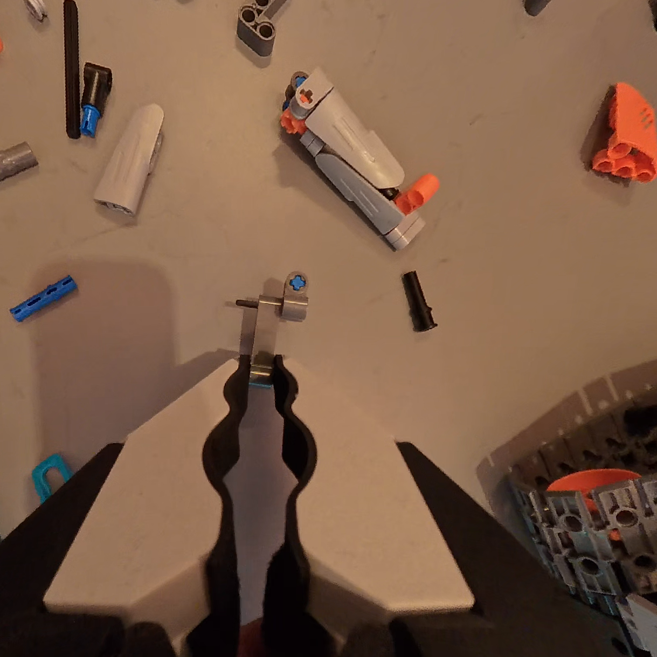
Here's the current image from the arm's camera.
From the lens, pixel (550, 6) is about 0.227 m away.
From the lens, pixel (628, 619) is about 0.143 m away.
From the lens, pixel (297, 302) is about 0.147 m away.
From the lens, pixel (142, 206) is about 0.162 m away.
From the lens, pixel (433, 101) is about 0.204 m away.
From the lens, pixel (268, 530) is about 0.155 m away.
